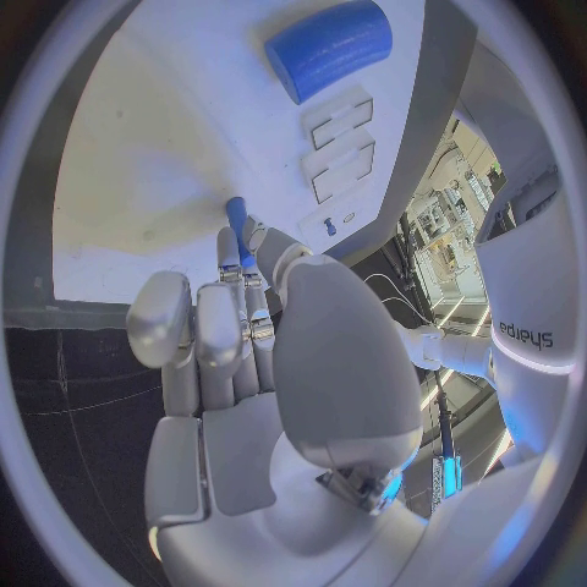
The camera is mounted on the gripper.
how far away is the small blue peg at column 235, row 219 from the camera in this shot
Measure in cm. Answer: About 12.5 cm.
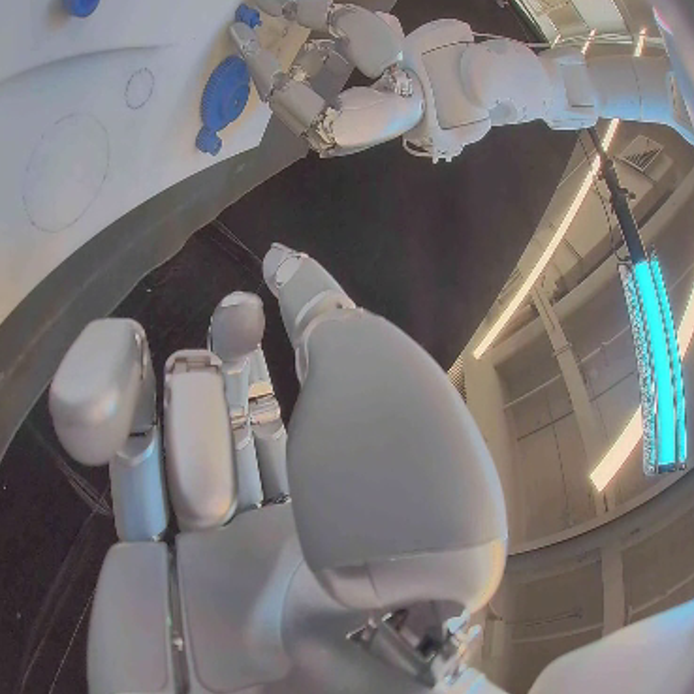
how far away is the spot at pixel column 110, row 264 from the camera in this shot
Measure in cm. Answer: About 17.0 cm.
